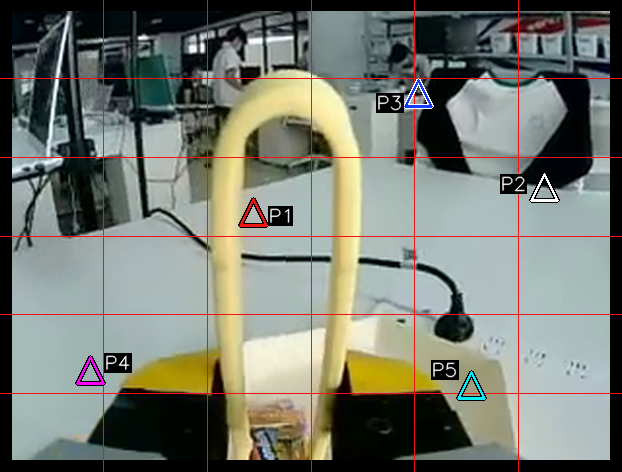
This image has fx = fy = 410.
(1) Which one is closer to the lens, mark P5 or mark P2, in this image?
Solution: mark P5
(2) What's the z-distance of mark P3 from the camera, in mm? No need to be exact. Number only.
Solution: 3788
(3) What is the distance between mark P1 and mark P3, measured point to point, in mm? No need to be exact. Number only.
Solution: 3574
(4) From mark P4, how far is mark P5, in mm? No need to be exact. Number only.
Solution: 305
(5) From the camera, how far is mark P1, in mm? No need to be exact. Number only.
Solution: 696
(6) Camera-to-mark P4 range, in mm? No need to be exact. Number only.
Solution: 304
